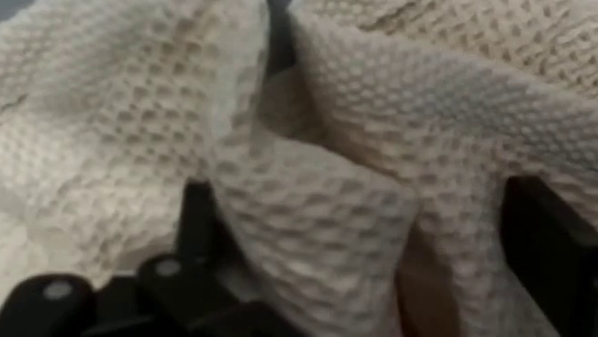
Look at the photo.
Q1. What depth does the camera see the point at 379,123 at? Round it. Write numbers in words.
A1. Six inches

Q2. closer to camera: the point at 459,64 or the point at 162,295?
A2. The point at 162,295

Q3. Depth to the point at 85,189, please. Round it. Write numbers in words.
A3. Six inches

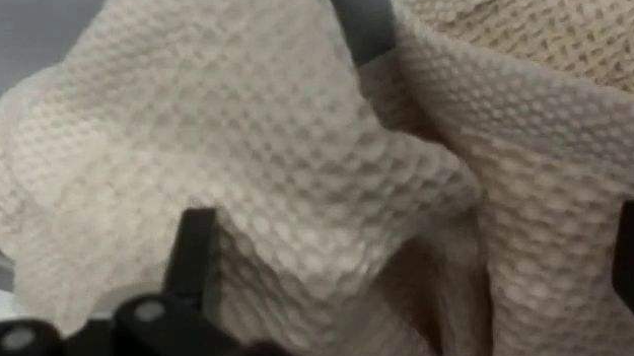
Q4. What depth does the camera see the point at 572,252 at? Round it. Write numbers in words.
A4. Six inches

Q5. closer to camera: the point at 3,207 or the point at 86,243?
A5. The point at 86,243

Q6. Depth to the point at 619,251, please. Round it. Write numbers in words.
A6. Six inches

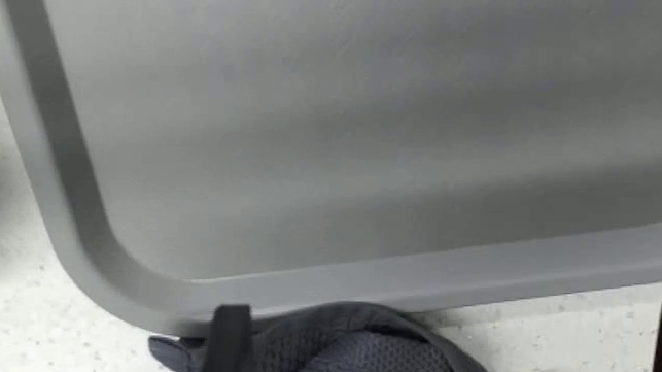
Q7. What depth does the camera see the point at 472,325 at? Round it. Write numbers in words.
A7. Fourteen inches

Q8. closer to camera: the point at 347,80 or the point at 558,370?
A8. The point at 347,80

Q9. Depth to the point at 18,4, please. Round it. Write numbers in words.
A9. Ten inches

